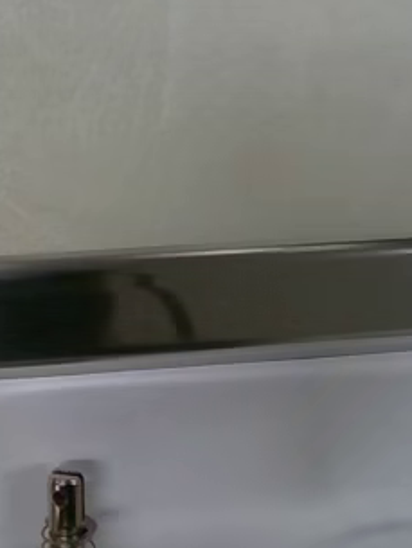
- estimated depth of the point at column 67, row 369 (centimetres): 8.5
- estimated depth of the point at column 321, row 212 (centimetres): 11.9
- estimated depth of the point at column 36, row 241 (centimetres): 10.7
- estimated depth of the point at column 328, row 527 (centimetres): 12.6
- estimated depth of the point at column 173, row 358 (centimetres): 8.5
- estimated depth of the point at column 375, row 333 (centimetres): 9.0
